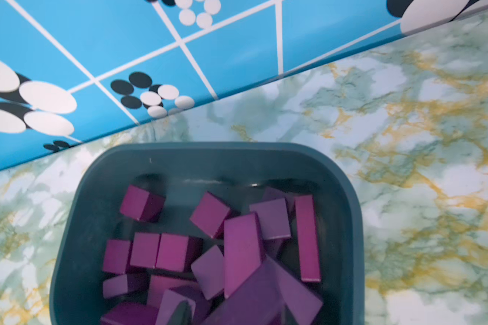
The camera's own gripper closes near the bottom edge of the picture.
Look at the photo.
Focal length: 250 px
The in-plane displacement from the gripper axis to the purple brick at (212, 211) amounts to 0.012 m left and 0.037 m down.
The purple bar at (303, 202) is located 0.120 m from the end effector's fingertips.
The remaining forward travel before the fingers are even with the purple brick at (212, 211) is 0.118 m.
